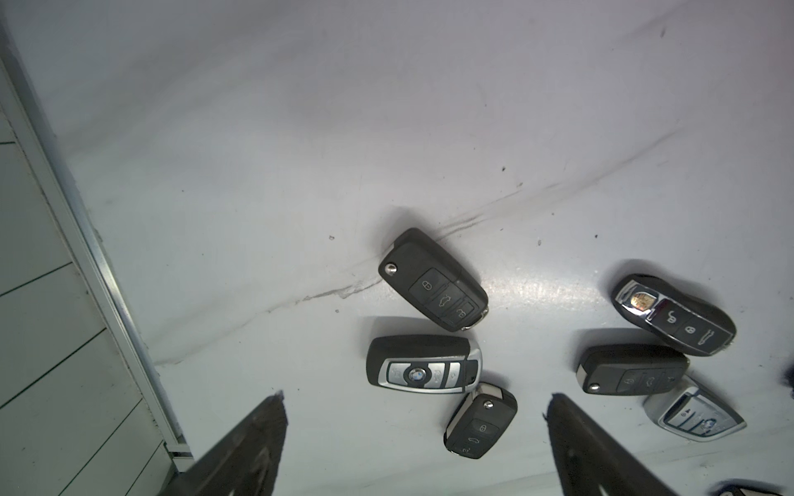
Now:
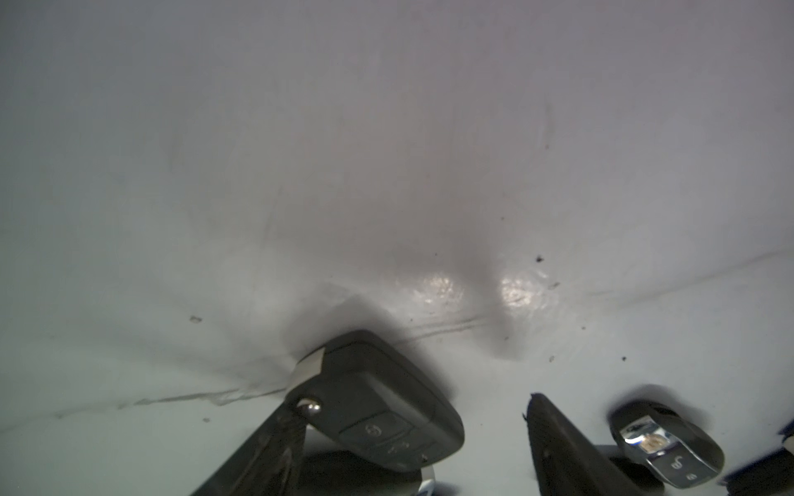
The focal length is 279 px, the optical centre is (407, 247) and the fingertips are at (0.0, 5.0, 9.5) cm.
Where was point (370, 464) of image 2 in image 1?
[434, 334]
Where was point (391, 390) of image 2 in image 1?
[431, 255]
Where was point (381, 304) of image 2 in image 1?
[421, 214]
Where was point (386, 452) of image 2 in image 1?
[438, 305]
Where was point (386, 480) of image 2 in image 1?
[445, 345]
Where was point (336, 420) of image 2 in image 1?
[405, 279]
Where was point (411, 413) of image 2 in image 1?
[445, 271]
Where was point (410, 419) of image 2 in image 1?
[446, 275]
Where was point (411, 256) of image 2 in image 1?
[431, 179]
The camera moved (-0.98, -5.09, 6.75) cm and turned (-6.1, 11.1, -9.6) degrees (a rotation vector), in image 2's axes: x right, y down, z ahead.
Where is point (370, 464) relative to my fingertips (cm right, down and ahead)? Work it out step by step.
In image 1: (434, 334)
Lens distortion: small
With the camera's turn undone = (434, 334) rotated by (6.1, -11.1, 9.6) degrees = (368, 301)
Disparity in y = 301 - 464 = -163 px
Pixels from centre = 301 - 247 = 54 px
Depth = (focal length · move down - pixels from centre · move ahead) / disparity = (279 · (-5.09) - 54 · 6.75) / (-163) = (-1420.11 - 364.5) / (-163) = -1784.61 / (-163) = 10.9 cm
Right of the camera ≈ -1.5 cm
Down from the camera ≈ 8.0 cm
Offset = (right, down, depth) - fingertips = (-1.5, 8.0, 10.9) - (0.0, 5.0, 9.5) = (-1.5, 3.0, 1.4) cm
Between the fingers? no
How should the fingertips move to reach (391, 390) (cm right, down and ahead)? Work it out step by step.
In image 1: (431, 255)
Lens distortion: small
With the camera's turn undone = (431, 255) rotated by (6.1, -11.1, 9.6) degrees = (378, 225)
Disparity in y = 225 - 390 = -165 px
Pixels from centre = 225 - 247 = -22 px
Depth = (focal length · move down - pixels from centre · move ahead) / disparity = (279 · (-5.09) - (-22) · 6.75) / (-165) = (-1420.11 - (-148.5)) / (-165) = -1271.61 / (-165) = 7.7 cm
Right of the camera ≈ -0.4 cm
Down from the camera ≈ 3.7 cm
Offset = (right, down, depth) - fingertips = (-0.4, 3.7, 7.7) - (0.0, 5.0, 9.5) = (-0.4, -1.3, -1.8) cm
Between the fingers? no
